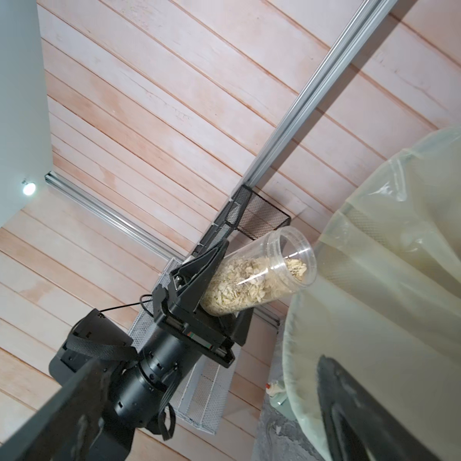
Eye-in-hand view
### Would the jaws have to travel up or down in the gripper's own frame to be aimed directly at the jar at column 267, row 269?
Down.

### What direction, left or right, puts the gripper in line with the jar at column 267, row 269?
Right.

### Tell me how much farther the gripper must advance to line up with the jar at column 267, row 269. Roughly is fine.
12 centimetres.

